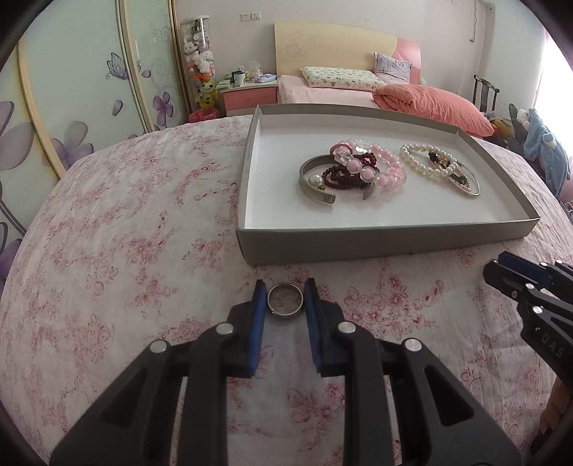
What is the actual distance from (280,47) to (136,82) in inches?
48.75

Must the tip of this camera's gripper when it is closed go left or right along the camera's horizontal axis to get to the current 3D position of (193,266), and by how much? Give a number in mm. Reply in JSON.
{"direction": "left", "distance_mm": 63}

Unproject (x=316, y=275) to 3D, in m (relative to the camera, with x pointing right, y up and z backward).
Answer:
(0.019, -0.026, -0.135)

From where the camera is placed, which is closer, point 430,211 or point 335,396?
point 335,396

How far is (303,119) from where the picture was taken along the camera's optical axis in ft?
0.831

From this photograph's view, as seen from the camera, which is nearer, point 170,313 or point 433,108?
point 170,313

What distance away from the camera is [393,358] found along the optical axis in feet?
0.214

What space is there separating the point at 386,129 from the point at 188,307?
31.0 cm

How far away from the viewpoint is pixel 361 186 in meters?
0.180

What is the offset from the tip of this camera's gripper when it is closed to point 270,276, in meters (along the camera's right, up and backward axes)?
(-0.010, 0.008, -0.006)

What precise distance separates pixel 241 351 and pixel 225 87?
1877 millimetres

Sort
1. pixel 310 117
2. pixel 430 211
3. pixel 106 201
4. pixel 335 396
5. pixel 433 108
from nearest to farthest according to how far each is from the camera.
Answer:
pixel 335 396 < pixel 430 211 < pixel 106 201 < pixel 310 117 < pixel 433 108

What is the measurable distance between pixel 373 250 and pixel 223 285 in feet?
0.317

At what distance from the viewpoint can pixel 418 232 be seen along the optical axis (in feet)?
0.381

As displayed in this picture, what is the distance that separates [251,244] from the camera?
12.0cm

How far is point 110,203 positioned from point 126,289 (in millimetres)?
126

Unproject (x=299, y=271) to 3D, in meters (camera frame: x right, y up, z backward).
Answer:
(0.009, -0.024, -0.137)

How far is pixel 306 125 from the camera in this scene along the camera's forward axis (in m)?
0.257

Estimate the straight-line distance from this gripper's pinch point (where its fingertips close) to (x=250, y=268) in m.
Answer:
0.027

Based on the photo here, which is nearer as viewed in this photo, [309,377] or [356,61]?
[309,377]

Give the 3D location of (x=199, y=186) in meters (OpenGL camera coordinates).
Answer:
(-0.082, 0.045, -0.195)

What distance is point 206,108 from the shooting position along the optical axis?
5.348 ft

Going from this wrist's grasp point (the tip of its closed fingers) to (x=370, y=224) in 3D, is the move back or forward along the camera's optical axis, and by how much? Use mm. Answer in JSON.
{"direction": "forward", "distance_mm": 29}

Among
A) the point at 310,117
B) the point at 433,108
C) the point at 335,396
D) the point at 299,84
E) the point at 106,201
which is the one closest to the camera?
the point at 335,396

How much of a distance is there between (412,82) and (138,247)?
2.544 m

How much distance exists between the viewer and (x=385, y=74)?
1483 millimetres

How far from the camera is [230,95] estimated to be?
1504 millimetres
